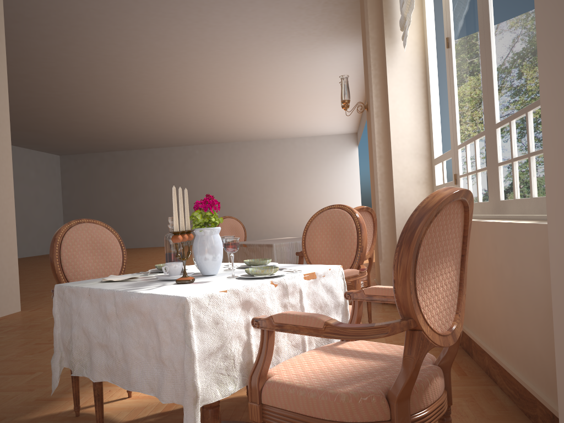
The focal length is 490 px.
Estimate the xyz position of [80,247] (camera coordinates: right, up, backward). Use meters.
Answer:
(-0.99, -0.14, -2.38)

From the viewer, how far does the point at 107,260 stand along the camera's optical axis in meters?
2.48

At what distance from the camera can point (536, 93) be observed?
2.12 meters

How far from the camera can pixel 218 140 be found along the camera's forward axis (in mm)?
18723

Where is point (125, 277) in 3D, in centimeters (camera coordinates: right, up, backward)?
(-58, -22, -182)

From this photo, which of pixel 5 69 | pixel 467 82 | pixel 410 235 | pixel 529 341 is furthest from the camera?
pixel 5 69

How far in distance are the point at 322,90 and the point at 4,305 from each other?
9027mm

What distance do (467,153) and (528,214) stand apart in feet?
3.50

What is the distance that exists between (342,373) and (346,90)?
3.88 meters

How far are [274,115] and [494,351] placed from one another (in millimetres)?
13117

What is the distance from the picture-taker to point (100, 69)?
961cm

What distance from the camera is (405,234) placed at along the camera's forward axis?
1.15m

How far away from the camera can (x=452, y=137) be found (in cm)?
359

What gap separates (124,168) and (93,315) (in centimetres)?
1935

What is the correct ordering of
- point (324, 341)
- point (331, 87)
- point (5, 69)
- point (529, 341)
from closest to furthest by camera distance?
point (324, 341) < point (529, 341) < point (5, 69) < point (331, 87)

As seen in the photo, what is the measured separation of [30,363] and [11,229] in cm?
266

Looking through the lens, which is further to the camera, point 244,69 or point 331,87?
point 331,87

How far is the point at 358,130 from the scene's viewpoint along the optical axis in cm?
1771

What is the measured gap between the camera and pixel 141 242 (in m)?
19.9

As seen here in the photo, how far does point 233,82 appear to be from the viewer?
36.3ft

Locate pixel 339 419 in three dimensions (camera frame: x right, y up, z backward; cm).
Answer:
(14, -50, -121)

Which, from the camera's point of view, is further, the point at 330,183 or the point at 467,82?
the point at 330,183

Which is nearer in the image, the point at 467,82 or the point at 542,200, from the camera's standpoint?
the point at 542,200
